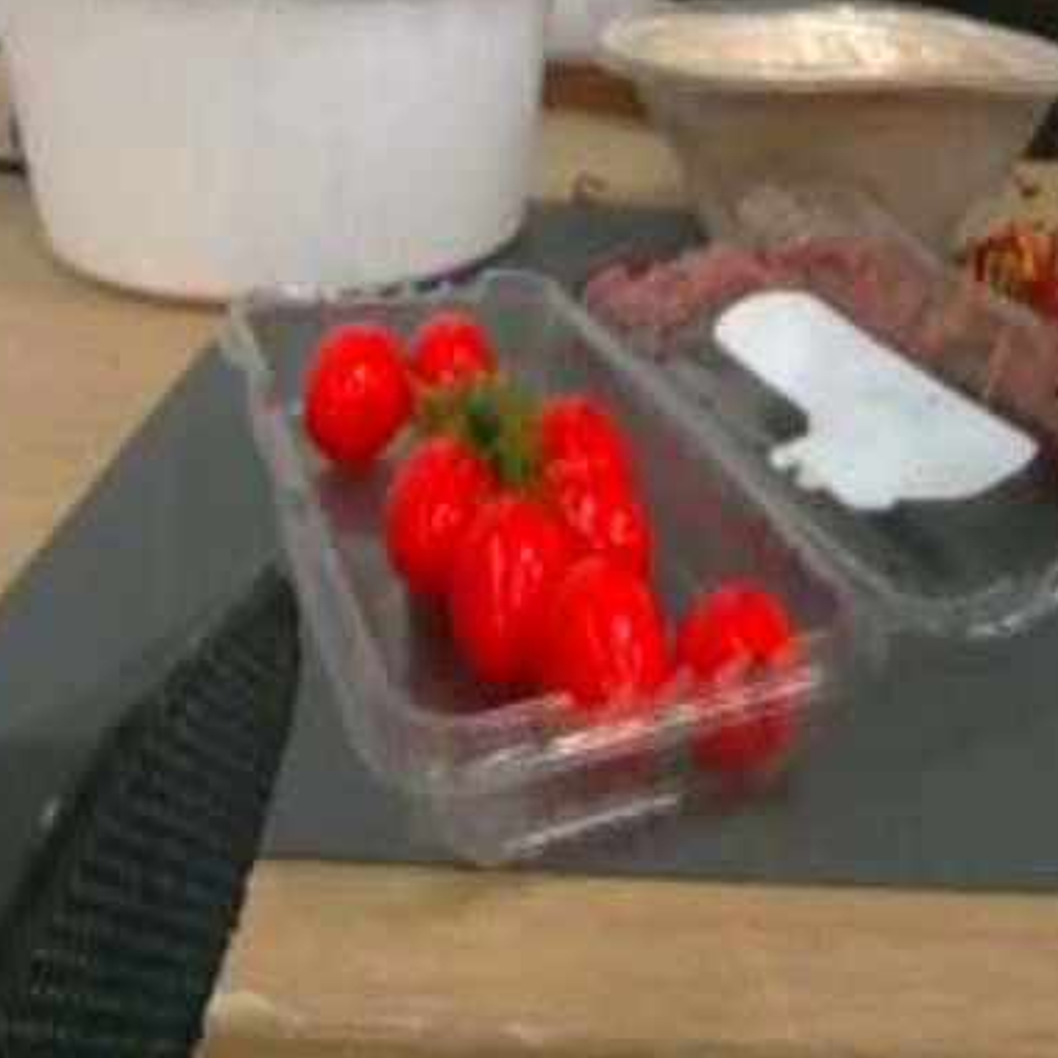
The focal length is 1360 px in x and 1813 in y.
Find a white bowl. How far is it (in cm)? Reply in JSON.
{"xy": [279, 93], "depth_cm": 43.1}
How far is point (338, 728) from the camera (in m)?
0.265
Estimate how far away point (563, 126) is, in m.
0.721
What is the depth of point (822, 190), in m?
0.486
